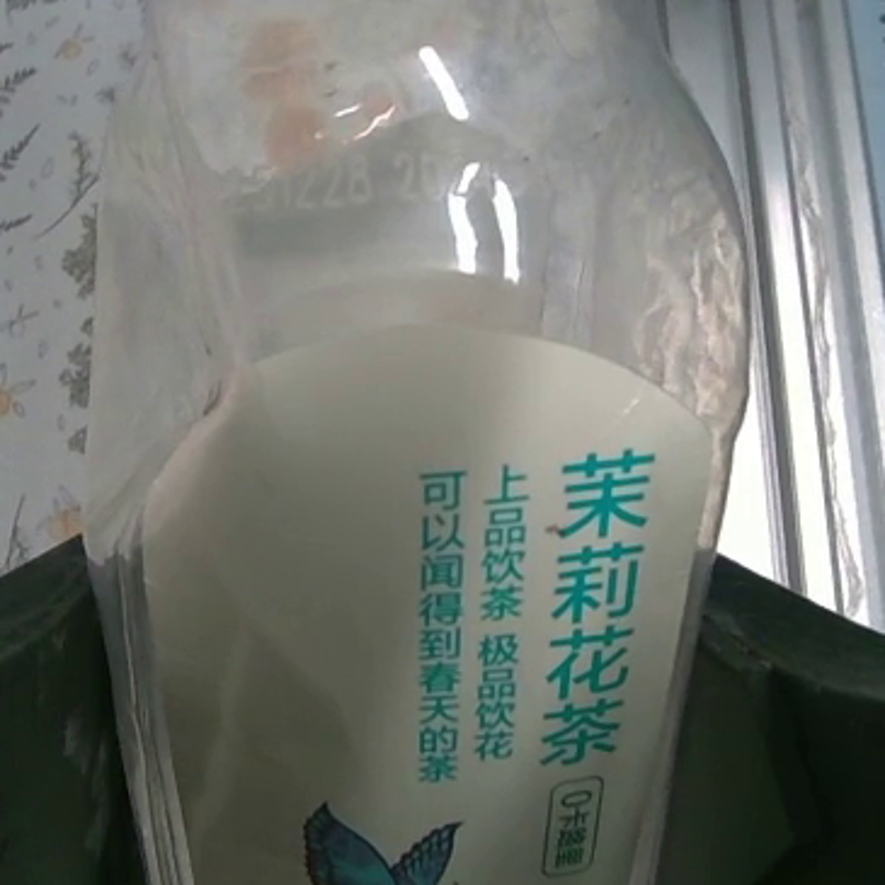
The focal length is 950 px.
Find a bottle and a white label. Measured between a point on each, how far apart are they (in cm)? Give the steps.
Bottle: at (423, 364), depth ≈ 6.2 cm
White label: at (423, 534), depth ≈ 6.8 cm
Difference in the image plane ≈ 1.2 cm
Depth difference = 6.8 - 6.2 = 0.6 cm
Total distance = √(difference in the image plane² + depth difference²) = √(1.2² + 0.6²) = 1.3 cm
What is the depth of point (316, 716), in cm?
7.6
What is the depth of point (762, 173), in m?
0.371
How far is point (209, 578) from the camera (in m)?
0.073
